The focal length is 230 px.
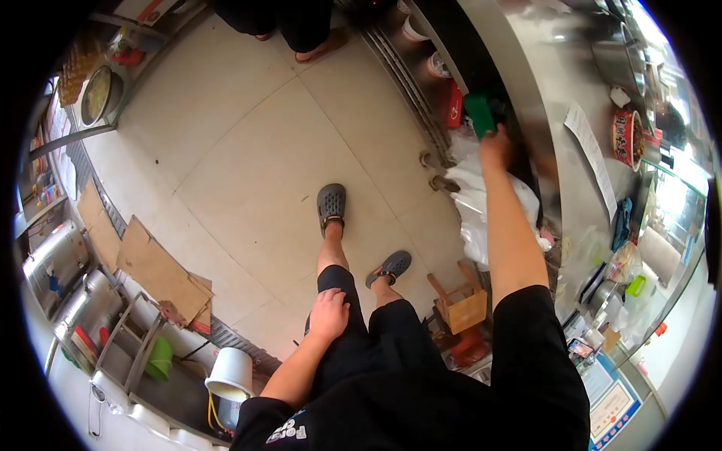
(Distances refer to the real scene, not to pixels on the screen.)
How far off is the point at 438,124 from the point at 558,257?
604mm

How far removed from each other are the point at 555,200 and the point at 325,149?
834 millimetres

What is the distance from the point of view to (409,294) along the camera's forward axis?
1.324m

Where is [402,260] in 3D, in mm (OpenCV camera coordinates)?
(173, 145, 1168)

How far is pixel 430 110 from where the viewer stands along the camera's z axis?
2.363 feet

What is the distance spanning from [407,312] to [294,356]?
45.5cm

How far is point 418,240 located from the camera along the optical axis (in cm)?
117.7

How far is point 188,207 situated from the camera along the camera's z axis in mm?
862

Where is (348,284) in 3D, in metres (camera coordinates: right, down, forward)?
(-0.062, 0.161, 0.698)

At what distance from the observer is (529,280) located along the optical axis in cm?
27.0

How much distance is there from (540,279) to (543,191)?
6.41 inches

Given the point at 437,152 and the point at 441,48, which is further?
the point at 437,152

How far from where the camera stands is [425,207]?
43.62 inches

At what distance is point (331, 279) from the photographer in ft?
2.290

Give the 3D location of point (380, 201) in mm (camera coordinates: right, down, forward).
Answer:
(57, -138, 1057)

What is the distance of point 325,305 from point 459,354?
1.288 m

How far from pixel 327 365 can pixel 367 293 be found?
2.530ft

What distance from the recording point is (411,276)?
126.8cm

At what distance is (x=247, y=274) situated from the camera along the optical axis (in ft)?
3.584
